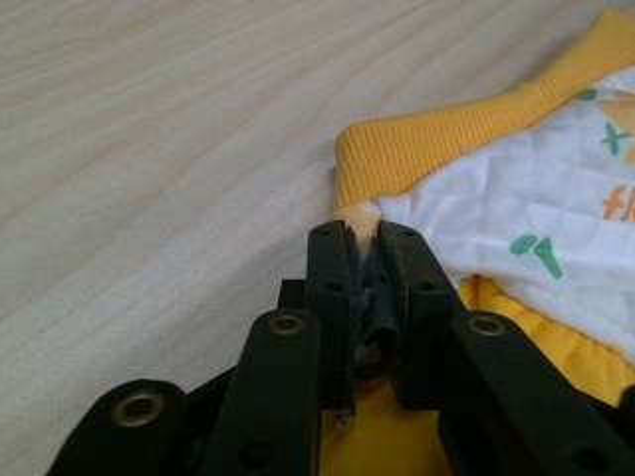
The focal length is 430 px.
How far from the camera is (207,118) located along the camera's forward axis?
129 mm

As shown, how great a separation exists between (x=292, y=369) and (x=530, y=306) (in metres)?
0.061

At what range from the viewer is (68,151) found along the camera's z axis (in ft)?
0.396

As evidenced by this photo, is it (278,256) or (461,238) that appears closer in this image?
(461,238)

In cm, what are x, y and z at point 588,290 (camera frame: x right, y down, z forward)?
(6.3, 1.2, 9.8)

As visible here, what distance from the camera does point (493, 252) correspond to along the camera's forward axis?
0.296ft

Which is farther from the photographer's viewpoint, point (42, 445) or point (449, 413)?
point (42, 445)

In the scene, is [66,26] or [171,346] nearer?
[171,346]

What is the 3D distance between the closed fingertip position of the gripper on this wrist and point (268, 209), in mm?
30

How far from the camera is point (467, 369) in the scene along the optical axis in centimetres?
6.2

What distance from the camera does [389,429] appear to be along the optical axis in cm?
7.9

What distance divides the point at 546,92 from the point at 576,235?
41mm

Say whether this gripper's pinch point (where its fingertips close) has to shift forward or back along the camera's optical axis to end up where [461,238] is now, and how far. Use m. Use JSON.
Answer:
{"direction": "back", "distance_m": 0.023}

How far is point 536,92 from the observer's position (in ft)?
0.392

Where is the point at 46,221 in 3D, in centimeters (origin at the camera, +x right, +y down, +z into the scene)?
(-7.0, -0.4, 11.3)

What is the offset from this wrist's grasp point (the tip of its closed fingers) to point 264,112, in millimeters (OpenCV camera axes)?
(-28, -46, 18)

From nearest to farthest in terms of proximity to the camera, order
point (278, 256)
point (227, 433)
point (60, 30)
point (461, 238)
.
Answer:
point (227, 433), point (461, 238), point (278, 256), point (60, 30)

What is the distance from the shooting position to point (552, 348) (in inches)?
3.61

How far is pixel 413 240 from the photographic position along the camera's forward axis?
87 mm

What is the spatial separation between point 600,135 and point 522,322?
2.15 inches

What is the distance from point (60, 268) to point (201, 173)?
0.043 m

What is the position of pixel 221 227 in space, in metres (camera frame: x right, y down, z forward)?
(-0.026, -0.003, 0.117)

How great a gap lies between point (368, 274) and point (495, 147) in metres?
0.046

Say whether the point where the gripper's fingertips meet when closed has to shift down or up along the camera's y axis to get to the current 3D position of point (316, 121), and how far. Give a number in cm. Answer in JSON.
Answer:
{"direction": "up", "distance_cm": 4.3}

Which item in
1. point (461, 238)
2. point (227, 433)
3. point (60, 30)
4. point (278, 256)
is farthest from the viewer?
point (60, 30)

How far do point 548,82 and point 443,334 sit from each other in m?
0.084

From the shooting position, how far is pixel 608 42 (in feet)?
0.424
